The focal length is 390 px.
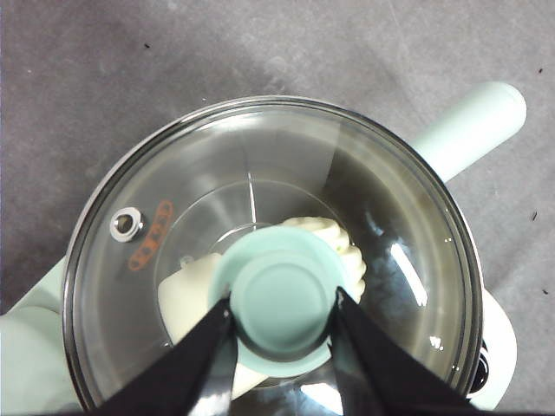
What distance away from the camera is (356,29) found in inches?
12.78

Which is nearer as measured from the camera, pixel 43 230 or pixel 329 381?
pixel 329 381

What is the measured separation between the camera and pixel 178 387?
74 mm

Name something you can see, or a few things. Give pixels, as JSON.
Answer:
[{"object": "glass lid", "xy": [268, 252]}]

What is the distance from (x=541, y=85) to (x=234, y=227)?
0.314 meters

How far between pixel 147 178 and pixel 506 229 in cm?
29.2

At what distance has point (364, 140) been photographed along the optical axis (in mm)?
162

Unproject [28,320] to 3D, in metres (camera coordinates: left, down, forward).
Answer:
(0.131, 0.058, 0.203)

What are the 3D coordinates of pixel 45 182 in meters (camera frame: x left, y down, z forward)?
(0.173, -0.019, 0.287)

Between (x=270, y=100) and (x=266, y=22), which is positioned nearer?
(x=270, y=100)

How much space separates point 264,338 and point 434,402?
0.046 metres

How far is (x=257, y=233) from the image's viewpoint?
0.120m

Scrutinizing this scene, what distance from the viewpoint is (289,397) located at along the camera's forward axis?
17.3 cm

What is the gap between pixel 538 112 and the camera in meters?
0.336

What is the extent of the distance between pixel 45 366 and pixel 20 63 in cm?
22.4

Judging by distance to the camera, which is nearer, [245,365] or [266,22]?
[245,365]

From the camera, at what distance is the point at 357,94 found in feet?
1.049

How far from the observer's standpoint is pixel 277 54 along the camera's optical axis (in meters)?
0.315
